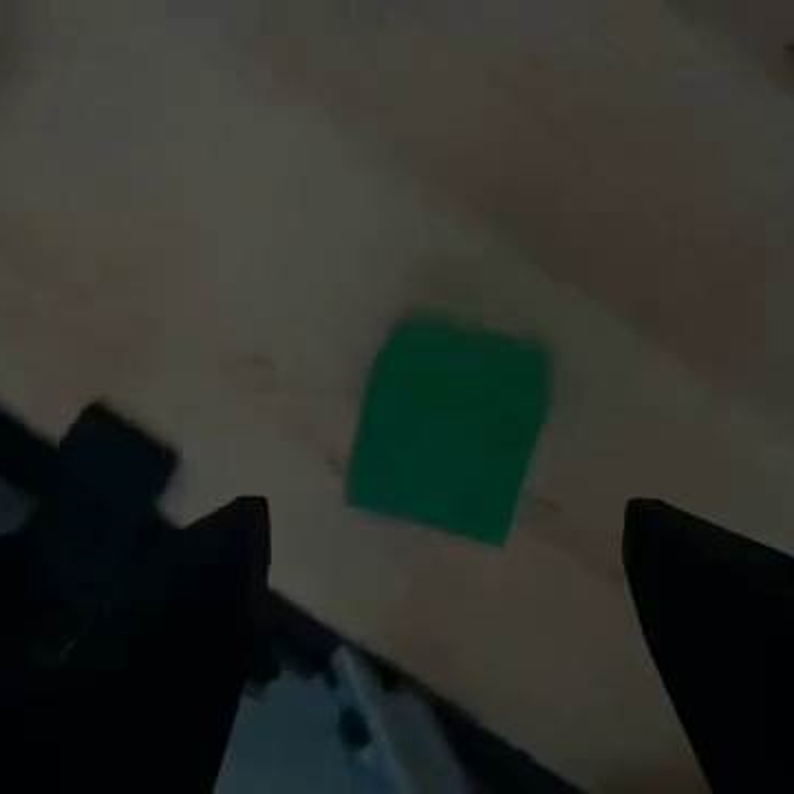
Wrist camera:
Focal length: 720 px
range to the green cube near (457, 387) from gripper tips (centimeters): 2.1
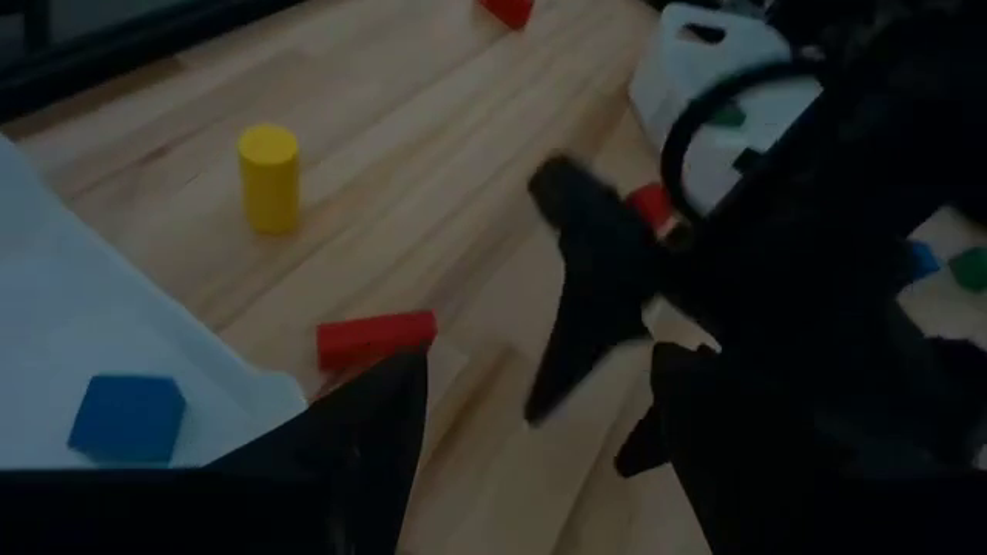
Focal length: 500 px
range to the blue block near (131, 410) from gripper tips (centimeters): 19.3
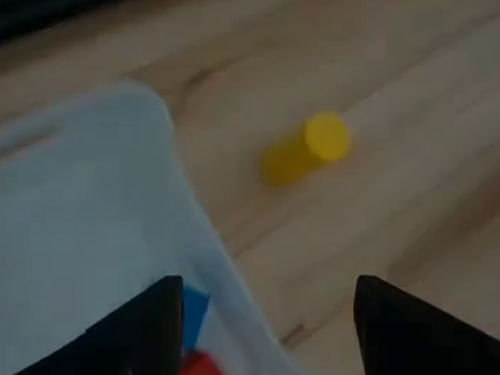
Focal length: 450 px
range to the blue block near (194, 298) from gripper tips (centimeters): 13.6
